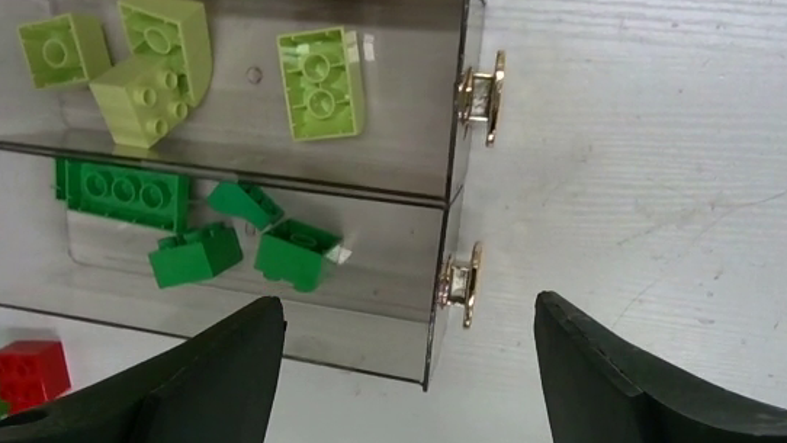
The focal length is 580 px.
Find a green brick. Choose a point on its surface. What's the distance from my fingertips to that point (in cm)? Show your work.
Where the fingertips would meet: at (408, 306), depth ~ 14.9 cm
Green brick: at (320, 61), depth ~ 25.6 cm
Forward = object depth - fingertip depth = 25.6 - 14.9 = 10.7 cm
Right of the fingertips ~ -4.3 cm
Down from the fingertips ~ -9.5 cm
Straight-line distance = sqrt(forward**2 + right**2 + down**2) = sqrt(10.7**2 + (-4.3)**2 + (-9.5)**2) = 14.9 cm
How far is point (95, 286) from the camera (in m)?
0.331
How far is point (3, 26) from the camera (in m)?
0.300
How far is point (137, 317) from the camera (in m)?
0.325
